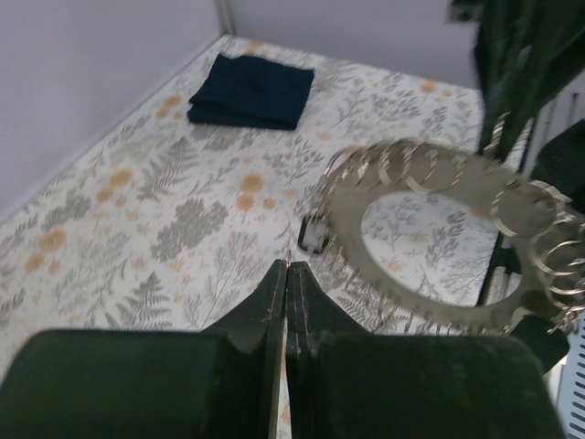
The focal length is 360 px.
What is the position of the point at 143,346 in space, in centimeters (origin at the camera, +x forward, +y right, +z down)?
(3.3, -1.4, 1.1)

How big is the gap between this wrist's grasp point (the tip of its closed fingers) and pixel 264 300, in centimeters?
5.1

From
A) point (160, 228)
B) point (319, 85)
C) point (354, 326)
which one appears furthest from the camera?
point (319, 85)

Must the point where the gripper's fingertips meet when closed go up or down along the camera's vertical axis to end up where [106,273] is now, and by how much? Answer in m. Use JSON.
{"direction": "down", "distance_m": 0.052}

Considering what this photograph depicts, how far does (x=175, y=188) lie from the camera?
1.951 feet

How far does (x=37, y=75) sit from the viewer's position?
574mm

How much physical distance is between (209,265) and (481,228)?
1.267 ft

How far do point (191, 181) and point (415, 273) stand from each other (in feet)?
1.258

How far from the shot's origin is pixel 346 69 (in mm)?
740

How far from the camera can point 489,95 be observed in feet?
0.442

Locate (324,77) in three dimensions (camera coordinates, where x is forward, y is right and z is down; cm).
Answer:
(73.3, 6.1, -30.4)

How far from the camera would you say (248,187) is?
0.581 m

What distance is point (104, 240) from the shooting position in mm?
546

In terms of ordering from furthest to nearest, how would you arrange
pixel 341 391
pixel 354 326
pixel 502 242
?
pixel 502 242
pixel 354 326
pixel 341 391

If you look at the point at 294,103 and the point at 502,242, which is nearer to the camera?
the point at 502,242

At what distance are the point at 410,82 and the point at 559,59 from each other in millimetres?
590

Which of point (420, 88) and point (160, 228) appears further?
point (420, 88)

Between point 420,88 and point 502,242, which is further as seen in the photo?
point 420,88

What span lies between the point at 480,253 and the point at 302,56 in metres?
0.566

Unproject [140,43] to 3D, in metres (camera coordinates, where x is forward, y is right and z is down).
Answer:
(0.715, -0.313, -0.367)

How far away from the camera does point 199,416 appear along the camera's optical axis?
3.1cm

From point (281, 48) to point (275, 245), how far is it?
1.722 feet

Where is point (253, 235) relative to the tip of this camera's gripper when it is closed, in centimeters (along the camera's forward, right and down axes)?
(37.6, -5.7, -0.2)

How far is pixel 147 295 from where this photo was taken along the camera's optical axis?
48.5cm

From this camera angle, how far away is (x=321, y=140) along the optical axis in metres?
0.627

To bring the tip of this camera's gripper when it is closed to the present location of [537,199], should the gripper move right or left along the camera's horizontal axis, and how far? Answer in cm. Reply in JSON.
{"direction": "right", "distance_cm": 9.8}

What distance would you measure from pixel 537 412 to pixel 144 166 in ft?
2.222
